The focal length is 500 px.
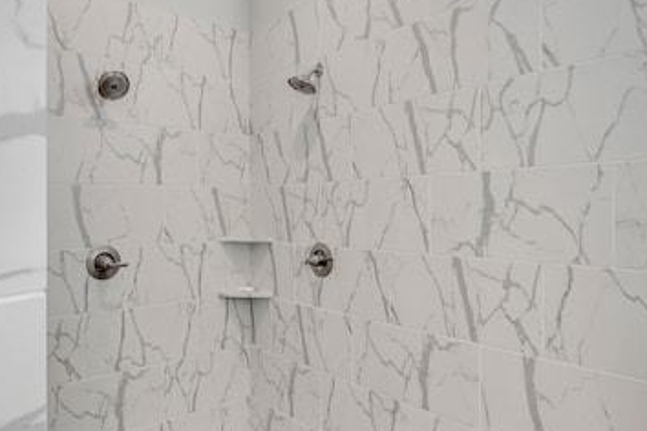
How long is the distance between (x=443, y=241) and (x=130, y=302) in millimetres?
1305

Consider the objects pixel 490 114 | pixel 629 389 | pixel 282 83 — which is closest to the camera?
pixel 629 389

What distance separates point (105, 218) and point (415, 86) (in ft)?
4.37

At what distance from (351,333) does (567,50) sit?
1.19 meters

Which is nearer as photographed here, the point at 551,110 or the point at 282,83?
the point at 551,110

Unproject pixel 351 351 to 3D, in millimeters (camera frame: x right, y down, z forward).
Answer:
(98, 536, 2002)

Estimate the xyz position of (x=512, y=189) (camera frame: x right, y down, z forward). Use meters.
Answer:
(0.54, -0.08, 1.55)

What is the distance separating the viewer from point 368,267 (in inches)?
76.8

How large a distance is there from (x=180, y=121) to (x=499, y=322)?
5.08 feet

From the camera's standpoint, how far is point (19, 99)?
51cm

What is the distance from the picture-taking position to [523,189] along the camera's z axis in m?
1.53

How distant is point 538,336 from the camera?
150 centimetres

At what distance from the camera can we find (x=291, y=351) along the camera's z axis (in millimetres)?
2264

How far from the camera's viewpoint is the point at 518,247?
1.54 meters

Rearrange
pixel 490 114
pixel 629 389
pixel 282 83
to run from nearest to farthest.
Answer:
pixel 629 389 → pixel 490 114 → pixel 282 83

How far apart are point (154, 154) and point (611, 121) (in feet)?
5.47

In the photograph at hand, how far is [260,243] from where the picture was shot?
241cm

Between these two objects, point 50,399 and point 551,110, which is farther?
point 50,399

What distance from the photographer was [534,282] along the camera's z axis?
4.94 feet

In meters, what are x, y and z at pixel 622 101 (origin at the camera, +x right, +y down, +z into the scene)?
(0.72, -0.28, 1.35)

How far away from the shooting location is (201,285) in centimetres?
230

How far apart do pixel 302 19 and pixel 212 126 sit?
635 millimetres

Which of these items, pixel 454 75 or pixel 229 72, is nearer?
pixel 454 75
